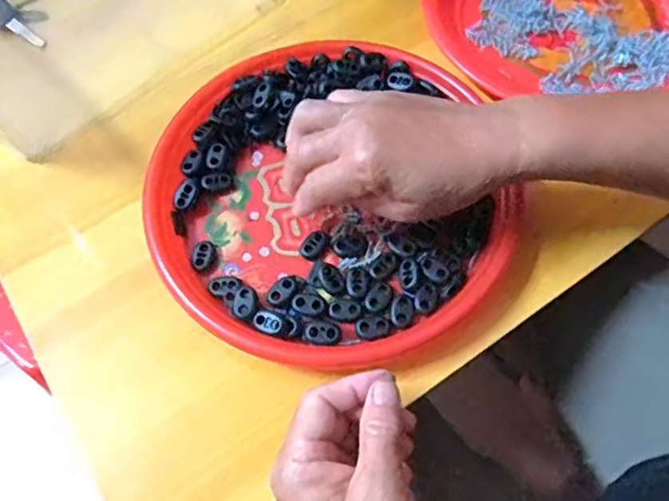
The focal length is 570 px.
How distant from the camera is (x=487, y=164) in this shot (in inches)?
11.88

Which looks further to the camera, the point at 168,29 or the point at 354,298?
the point at 168,29

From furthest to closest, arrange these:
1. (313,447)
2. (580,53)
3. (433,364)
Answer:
(580,53), (433,364), (313,447)

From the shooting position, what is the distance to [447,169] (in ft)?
0.981

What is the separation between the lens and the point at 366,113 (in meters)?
0.316

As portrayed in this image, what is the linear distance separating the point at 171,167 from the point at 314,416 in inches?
8.04

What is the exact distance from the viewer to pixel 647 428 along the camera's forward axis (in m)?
0.441

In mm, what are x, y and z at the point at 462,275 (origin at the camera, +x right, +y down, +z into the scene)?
(81, 16, 362)

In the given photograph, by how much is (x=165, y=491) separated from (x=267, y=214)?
182 millimetres

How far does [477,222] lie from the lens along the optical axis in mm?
370

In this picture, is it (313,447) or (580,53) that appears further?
(580,53)

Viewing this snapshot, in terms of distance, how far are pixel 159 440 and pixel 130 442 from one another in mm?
16

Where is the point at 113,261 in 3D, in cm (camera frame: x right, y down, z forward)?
(-15.0, 0.7, 39.0)

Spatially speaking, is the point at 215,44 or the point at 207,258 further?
the point at 215,44

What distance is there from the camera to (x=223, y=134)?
1.326 feet

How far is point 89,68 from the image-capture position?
0.460 meters

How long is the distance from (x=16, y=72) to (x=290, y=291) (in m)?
0.299

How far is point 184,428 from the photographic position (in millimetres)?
351

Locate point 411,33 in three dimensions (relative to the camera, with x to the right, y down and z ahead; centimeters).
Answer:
(6.6, -18.7, 49.4)

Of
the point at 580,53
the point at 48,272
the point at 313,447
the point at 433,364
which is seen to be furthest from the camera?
the point at 580,53

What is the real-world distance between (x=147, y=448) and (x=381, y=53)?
1.019ft

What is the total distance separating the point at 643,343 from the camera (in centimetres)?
46.6

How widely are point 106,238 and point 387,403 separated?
233mm
